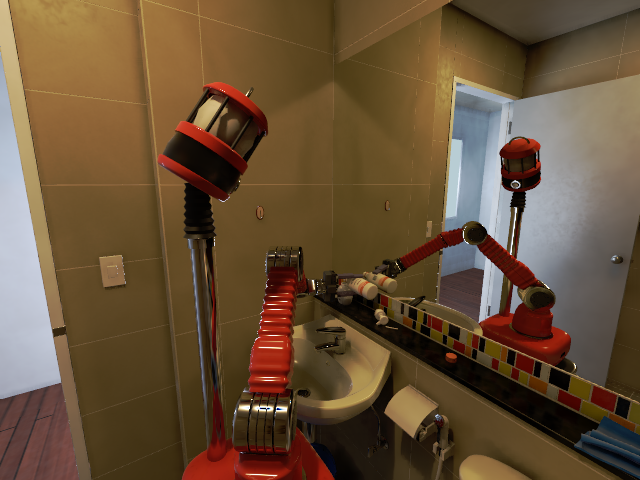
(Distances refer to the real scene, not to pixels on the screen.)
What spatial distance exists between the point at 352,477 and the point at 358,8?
2.121 m

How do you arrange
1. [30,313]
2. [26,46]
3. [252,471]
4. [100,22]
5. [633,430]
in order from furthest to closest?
[30,313] → [100,22] → [26,46] → [633,430] → [252,471]

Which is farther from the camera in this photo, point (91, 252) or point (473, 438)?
point (91, 252)

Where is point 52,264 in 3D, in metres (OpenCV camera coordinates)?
(-0.944, 0.086, 1.045)

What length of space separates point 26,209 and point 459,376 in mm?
2792

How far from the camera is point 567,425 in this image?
0.704 m

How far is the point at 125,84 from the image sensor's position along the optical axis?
42.64 inches

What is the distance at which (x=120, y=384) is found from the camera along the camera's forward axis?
48.38 inches

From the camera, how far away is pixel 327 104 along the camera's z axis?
1.417 m

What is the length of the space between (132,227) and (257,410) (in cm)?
91.2

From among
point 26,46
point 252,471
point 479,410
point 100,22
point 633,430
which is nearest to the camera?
point 252,471

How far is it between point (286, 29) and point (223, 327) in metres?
1.308

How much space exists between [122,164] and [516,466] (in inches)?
61.81

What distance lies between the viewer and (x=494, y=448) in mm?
818

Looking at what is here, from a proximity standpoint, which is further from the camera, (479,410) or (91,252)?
(91,252)

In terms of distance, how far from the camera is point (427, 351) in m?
1.013

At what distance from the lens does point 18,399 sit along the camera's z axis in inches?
84.21

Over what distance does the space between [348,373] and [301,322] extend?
48.9 cm

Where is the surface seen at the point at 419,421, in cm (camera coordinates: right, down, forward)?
(30.8, 56.2, 91.7)

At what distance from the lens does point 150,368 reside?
1283 mm

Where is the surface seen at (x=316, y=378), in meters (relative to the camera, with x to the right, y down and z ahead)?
(-0.015, 0.577, 1.234)

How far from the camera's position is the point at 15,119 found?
940 millimetres
